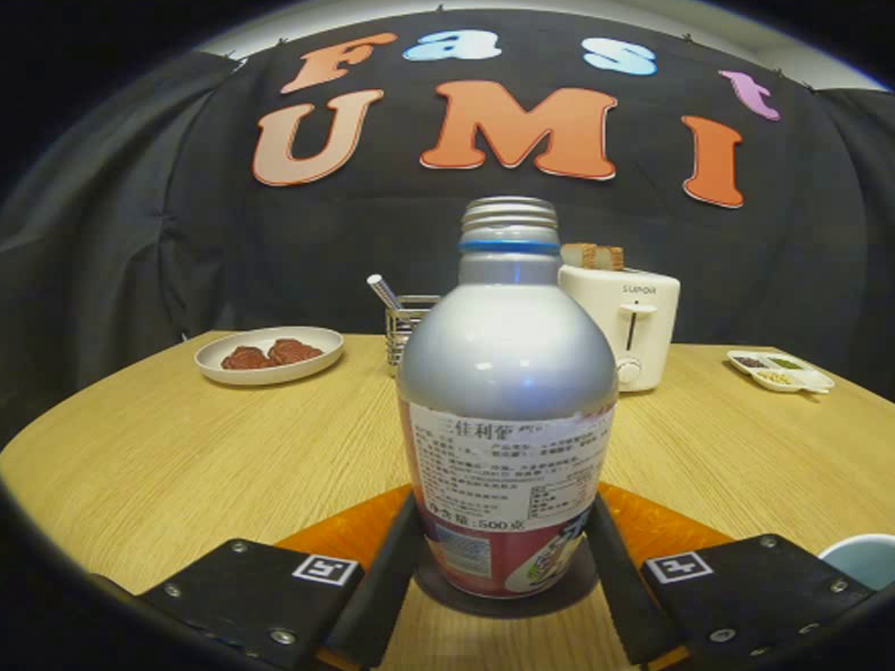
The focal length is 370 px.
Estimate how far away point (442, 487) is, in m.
0.11
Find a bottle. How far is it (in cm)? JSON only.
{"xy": [508, 413], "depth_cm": 9.4}
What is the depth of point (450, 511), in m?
0.11
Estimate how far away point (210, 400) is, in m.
0.34
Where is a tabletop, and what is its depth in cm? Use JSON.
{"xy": [188, 460], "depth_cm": 23.0}
